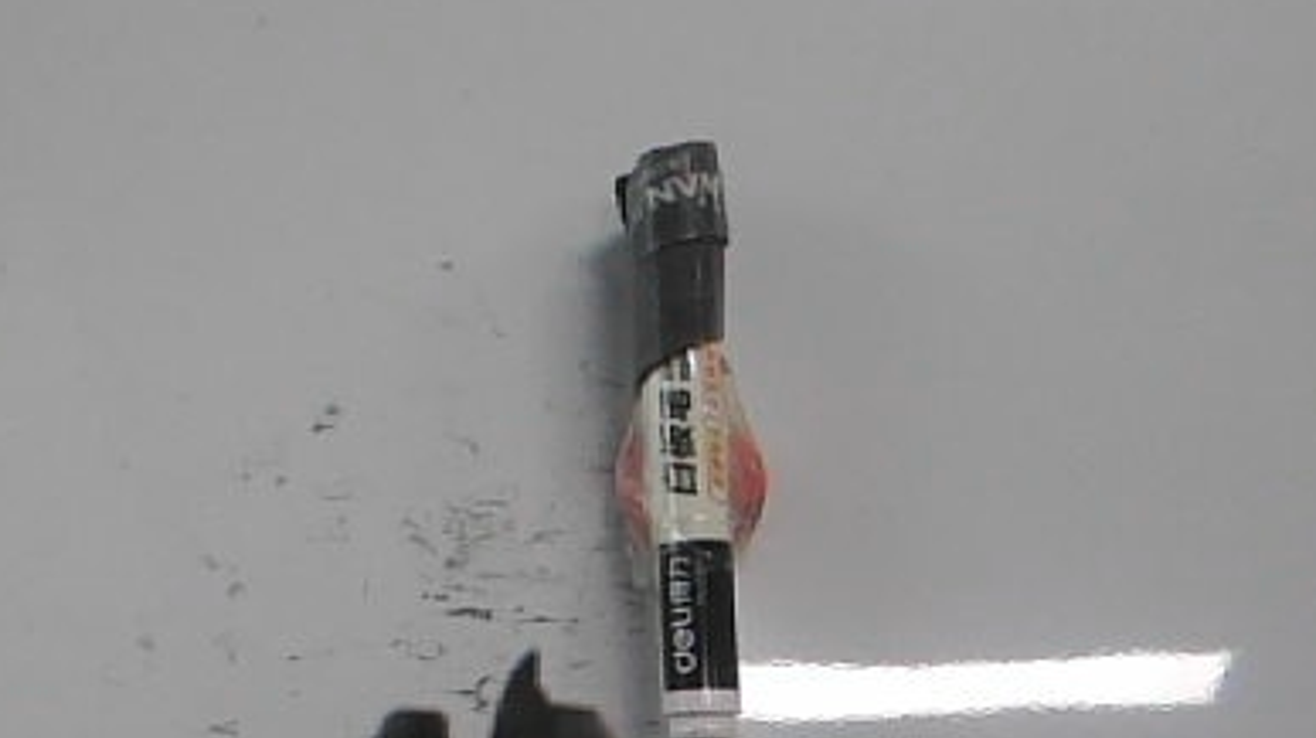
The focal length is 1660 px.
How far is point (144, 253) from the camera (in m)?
0.353
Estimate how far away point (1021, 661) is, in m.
0.331
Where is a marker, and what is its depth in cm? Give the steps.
Pixel: (688, 464)
Opposite edges: (623, 501), (763, 501)
Span in the image = 763 - 623 = 140 px
Physical span ~ 2.8 cm
Distance from the camera = focal length * physical span / span in the image = 1660 * 2.8 / 140 = 33.2 cm
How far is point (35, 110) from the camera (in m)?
0.360
